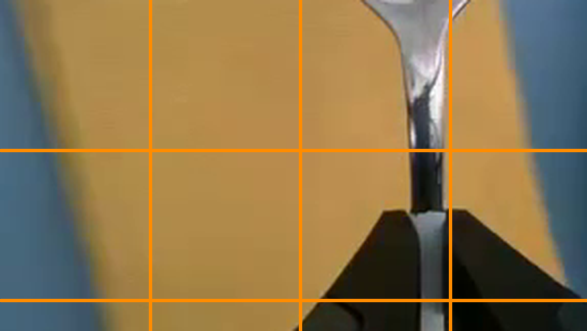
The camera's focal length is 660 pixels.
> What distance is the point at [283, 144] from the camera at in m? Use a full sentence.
The camera sees the point at [283, 144] at a depth of 0.162 m.
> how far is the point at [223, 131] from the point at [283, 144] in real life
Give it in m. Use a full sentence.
The 3D distance between the point at [283, 144] and the point at [223, 131] comes to 0.015 m.
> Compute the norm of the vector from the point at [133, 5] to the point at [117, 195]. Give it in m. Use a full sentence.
The straight-line distance between the point at [133, 5] and the point at [117, 195] is 0.041 m.
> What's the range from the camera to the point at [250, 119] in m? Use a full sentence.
The range from the camera to the point at [250, 119] is 0.158 m.
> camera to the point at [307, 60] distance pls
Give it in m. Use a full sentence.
The distance between the camera and the point at [307, 60] comes out to 0.164 m.
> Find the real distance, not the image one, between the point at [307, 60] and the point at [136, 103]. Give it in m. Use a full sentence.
The distance of the point at [307, 60] from the point at [136, 103] is about 0.043 m.
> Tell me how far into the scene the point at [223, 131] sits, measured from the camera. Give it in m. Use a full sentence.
From the lens, the point at [223, 131] is about 0.155 m away.
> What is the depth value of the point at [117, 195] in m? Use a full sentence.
The depth at the point at [117, 195] is 0.147 m.
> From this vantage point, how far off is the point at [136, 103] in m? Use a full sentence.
The distance between the camera and the point at [136, 103] comes out to 0.147 m.
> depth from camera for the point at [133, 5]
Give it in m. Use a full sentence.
The camera sees the point at [133, 5] at a depth of 0.146 m.
